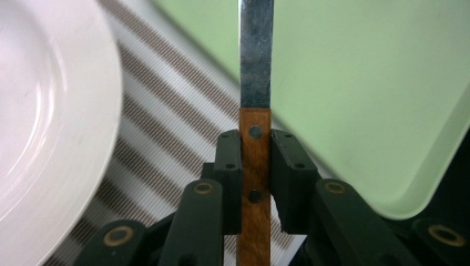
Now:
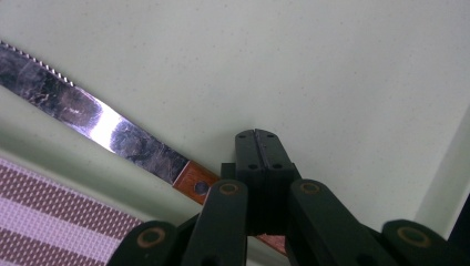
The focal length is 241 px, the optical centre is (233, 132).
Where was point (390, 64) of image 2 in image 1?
[399, 81]
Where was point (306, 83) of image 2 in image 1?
[349, 76]
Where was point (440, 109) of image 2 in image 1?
[429, 116]
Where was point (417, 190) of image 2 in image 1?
[415, 162]
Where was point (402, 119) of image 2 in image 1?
[406, 114]
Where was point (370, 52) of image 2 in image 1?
[387, 71]
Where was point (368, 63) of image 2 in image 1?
[386, 76]
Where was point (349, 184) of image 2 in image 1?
[371, 143]
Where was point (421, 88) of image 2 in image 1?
[417, 100]
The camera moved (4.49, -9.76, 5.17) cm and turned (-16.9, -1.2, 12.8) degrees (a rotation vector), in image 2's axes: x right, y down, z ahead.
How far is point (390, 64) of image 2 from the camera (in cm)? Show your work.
Match in image 1: (399, 81)
Lens distortion: small
Without the rotation = (399, 81) rotated by (16.9, 1.2, -12.8) degrees = (405, -46)
Parallax in y = -46 - 64 = -110 px
Pixels from centre = -46 - 132 = -178 px
Depth = (focal length · move down - pixels from centre · move ahead) / parallax = (241 · (-9.76) - (-178) · 5.17) / (-110) = (-2352.16 - (-920.26)) / (-110) = -1431.9 / (-110) = 13.0 cm
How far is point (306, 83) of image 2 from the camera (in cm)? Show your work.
Match in image 1: (349, 76)
Lens distortion: small
Without the rotation = (349, 76) rotated by (16.9, 1.2, -12.8) degrees = (346, -38)
Parallax in y = -38 - 83 = -121 px
Pixels from centre = -38 - 132 = -170 px
Depth = (focal length · move down - pixels from centre · move ahead) / parallax = (241 · (-9.76) - (-170) · 5.17) / (-121) = (-2352.16 - (-878.9)) / (-121) = -1473.26 / (-121) = 12.2 cm
